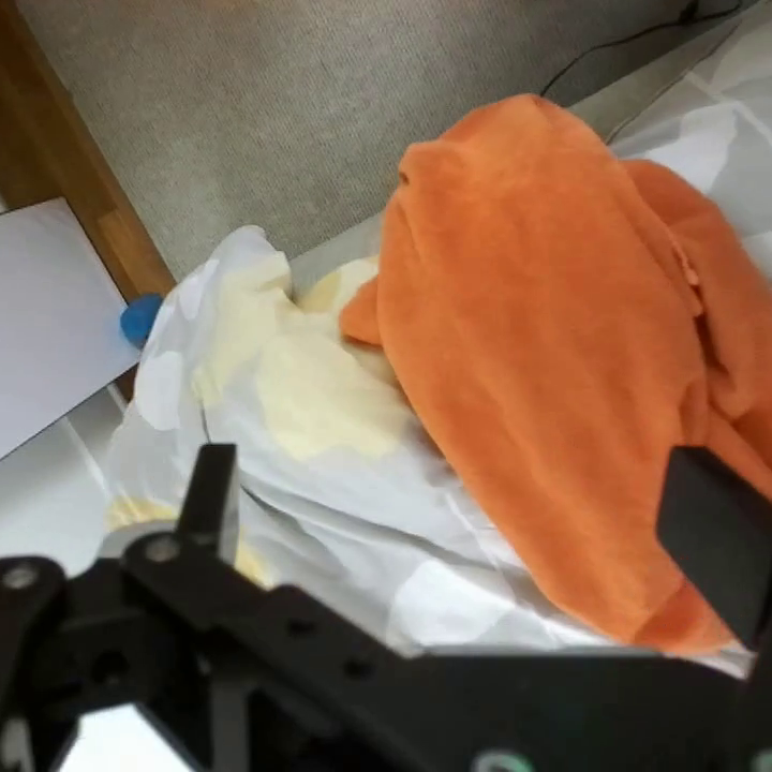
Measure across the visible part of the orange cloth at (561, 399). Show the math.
Real span ≈ 26.3 cm
Opposite edges: (460, 477), (747, 257)
Span in the image = √((747 - 460)² + (477 - 257)²) = 362 px
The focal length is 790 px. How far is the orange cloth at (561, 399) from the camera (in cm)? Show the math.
Distance = focal length · real span / span in the image = 790 · 26.3 / 362 = 57.4 cm
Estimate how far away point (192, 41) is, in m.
1.33
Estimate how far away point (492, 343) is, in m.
0.59
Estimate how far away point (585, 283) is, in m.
0.57
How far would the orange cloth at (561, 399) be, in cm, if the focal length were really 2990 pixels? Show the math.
Distance = focal length · real span / span in the image = 2990 · 26.3 / 362 = 217.2 cm
